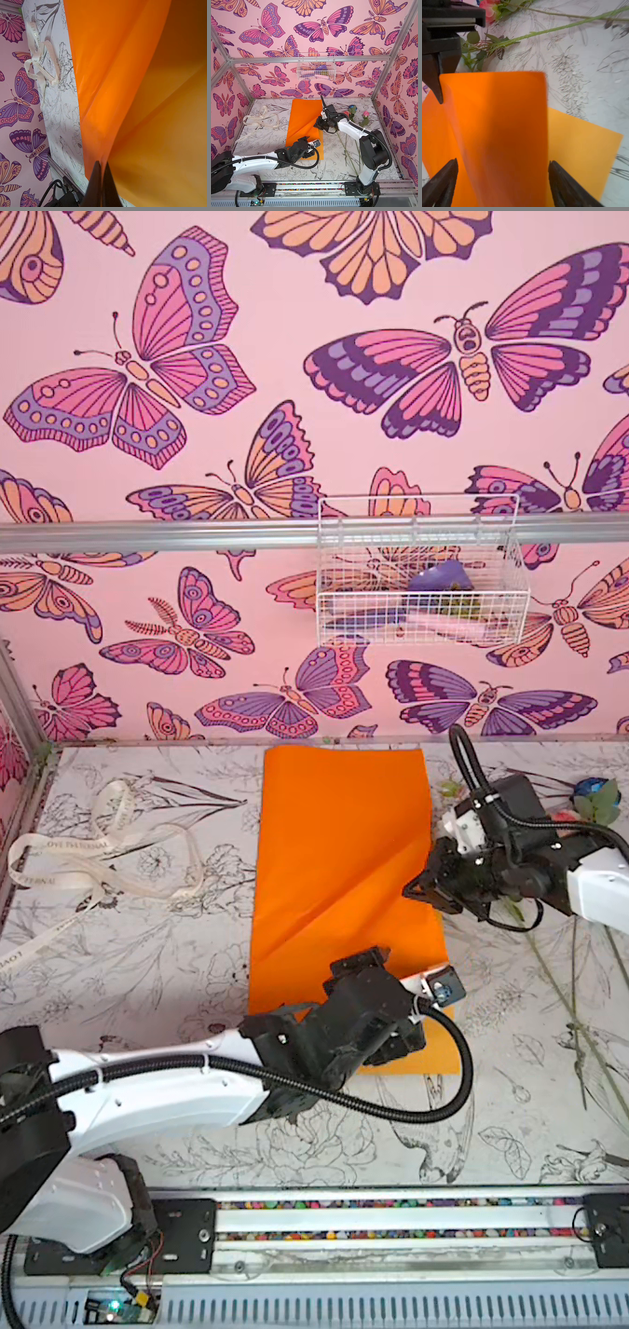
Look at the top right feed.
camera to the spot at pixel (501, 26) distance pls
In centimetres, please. roughly 33.5 cm
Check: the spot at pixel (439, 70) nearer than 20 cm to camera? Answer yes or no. yes
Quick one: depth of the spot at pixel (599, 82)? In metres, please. roughly 0.196 m
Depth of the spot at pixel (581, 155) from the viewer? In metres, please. roughly 0.176 m
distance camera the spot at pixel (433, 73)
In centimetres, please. roughly 9.0 cm
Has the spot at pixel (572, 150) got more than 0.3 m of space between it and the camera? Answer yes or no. no
